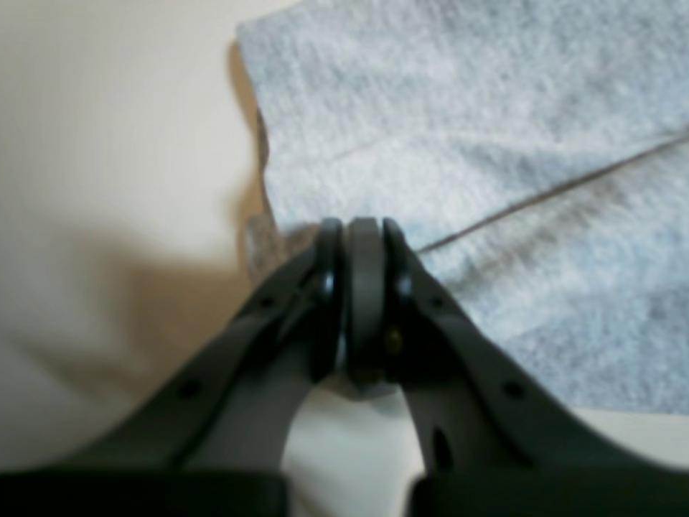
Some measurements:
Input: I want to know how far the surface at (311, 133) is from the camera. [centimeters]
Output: 17.7
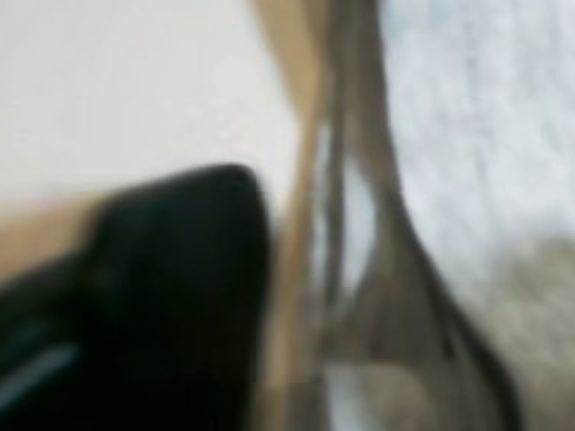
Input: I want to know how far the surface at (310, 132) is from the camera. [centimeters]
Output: 12.5
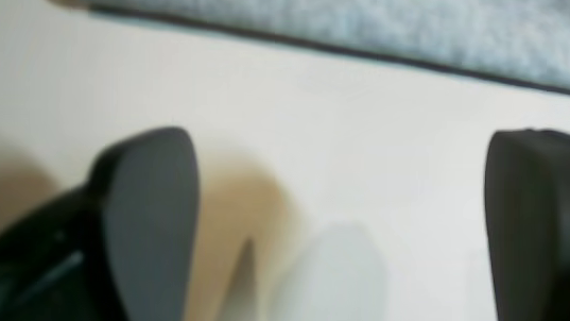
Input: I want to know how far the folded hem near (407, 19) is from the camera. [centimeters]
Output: 17.1
